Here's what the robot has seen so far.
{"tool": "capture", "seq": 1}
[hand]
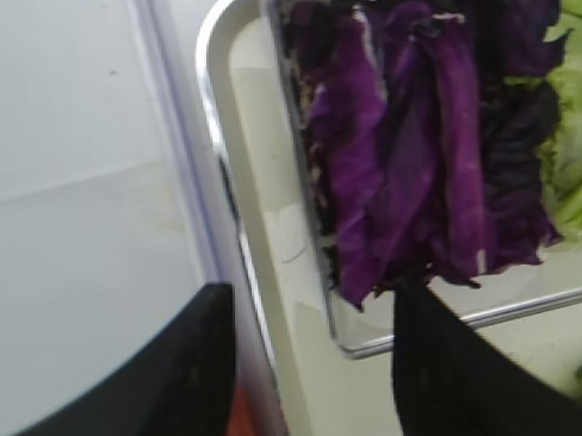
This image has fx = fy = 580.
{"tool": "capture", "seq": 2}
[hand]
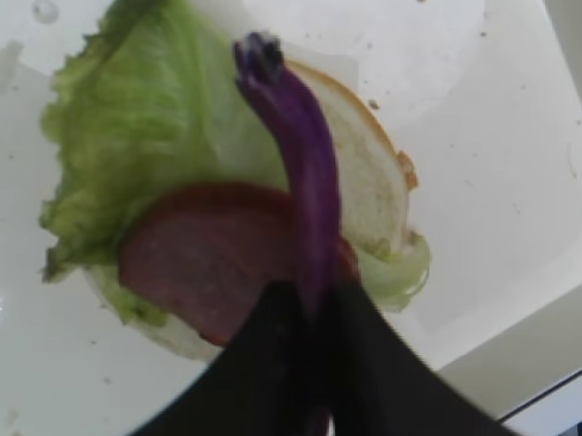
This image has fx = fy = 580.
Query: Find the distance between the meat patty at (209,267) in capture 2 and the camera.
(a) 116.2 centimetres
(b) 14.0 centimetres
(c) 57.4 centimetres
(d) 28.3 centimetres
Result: (b) 14.0 centimetres
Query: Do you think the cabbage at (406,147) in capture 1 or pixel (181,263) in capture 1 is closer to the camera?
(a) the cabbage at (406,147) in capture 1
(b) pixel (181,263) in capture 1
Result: (a) the cabbage at (406,147) in capture 1
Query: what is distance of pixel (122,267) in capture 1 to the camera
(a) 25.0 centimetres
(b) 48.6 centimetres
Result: (a) 25.0 centimetres
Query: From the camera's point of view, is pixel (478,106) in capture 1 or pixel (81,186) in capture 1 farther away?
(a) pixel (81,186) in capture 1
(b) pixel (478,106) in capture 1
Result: (a) pixel (81,186) in capture 1
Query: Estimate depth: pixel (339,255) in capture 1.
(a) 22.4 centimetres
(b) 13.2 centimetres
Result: (a) 22.4 centimetres
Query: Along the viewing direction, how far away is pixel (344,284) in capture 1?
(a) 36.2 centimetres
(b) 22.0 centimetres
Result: (b) 22.0 centimetres
